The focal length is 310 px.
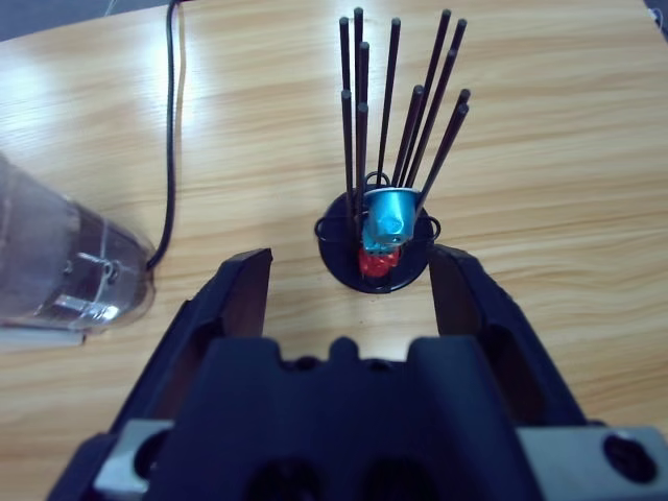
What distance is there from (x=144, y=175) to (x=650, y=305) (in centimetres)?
51.7

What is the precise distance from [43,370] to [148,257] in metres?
0.140

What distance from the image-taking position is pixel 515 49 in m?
0.357

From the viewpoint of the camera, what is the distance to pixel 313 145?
0.332m

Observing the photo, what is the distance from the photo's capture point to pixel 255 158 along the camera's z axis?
330mm

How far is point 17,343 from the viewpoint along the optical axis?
22.6 cm

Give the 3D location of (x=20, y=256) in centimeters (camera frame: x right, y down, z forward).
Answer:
(-18.1, -0.5, 16.9)

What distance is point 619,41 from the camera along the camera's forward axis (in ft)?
1.175

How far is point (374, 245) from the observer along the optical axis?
0.198 metres

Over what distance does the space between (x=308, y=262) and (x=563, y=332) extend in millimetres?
241

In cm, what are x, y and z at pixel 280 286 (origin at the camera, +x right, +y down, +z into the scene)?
(-5.9, 2.0, 29.5)

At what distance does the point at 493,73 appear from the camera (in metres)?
0.350

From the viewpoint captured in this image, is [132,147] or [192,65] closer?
[132,147]

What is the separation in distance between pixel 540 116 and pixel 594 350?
24.5 cm

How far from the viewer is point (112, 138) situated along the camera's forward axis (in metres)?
0.342

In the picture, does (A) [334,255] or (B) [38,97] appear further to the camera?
(B) [38,97]

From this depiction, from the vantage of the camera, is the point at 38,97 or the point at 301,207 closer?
the point at 301,207
